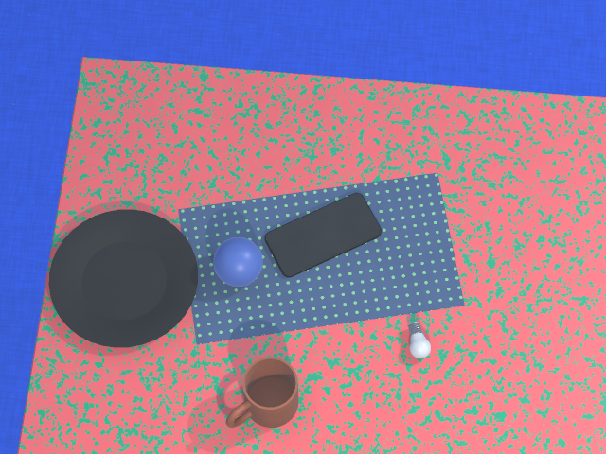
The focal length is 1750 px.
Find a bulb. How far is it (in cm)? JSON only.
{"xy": [418, 341], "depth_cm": 231.8}
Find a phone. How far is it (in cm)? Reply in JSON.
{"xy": [323, 235], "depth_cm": 240.2}
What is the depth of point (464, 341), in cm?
234.7
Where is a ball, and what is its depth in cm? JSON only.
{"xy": [238, 261], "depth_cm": 232.6}
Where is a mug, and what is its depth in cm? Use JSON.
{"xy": [267, 393], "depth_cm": 231.5}
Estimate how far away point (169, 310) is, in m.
2.355
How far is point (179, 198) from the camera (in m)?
2.435
